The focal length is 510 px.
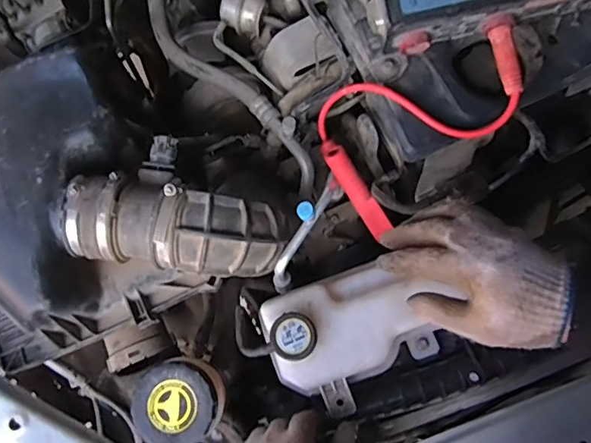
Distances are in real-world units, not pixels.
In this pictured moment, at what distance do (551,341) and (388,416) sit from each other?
223 millimetres

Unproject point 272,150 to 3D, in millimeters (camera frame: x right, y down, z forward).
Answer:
(-30, -92, 662)

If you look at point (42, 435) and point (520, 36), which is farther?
point (520, 36)

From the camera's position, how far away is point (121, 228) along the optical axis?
1.660 feet

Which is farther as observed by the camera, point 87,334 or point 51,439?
point 87,334

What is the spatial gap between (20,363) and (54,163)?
23.7 centimetres

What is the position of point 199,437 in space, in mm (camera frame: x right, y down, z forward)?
(-101, 225, 530)

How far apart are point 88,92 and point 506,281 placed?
45.2 centimetres

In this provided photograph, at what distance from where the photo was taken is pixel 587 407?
512 mm

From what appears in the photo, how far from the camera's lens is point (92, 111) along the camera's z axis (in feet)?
1.76

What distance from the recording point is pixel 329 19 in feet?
2.02

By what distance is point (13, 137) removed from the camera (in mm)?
524

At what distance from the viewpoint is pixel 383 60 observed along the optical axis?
578mm

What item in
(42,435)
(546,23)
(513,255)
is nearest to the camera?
(513,255)

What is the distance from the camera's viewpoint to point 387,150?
0.63 meters

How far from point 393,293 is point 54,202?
370mm

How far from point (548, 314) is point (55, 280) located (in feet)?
1.52

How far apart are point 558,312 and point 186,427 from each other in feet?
1.21

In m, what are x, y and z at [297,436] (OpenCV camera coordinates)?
(0.001, 0.204, 0.487)

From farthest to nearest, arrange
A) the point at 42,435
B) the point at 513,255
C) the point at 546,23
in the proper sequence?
the point at 546,23, the point at 42,435, the point at 513,255

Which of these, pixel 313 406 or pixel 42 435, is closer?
pixel 42 435

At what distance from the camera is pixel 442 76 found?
1.851ft

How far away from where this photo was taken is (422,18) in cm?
50.9
